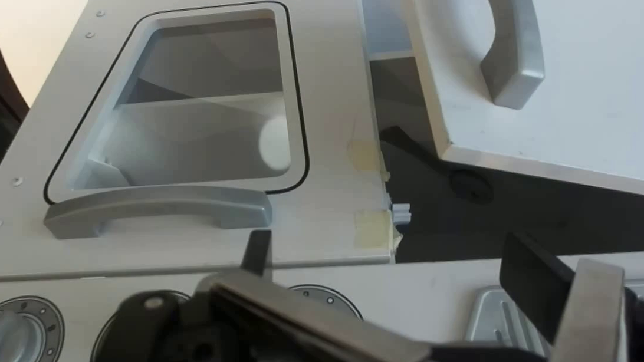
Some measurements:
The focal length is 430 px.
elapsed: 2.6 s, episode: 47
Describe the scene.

A camera looks at the front of a white play-kitchen-style unit, with a windowed door on the left and another door standing open on the right. There are dials along the panel nearest the camera, and parts of a gripper reach in from the bottom edge. The space behind the open door looks dark.

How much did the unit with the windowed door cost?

I can't tell its price from a photo.

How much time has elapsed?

2.6 s

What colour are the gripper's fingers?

Black and silver-grey

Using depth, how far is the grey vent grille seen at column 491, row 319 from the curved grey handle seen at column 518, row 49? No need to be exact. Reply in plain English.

Straight-line distance, the grey vent grille seen at column 491, row 319 to the curved grey handle seen at column 518, row 49: 5 inches.

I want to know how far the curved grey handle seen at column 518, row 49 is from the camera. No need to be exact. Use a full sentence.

The camera depth at the curved grey handle seen at column 518, row 49 is 7 inches.

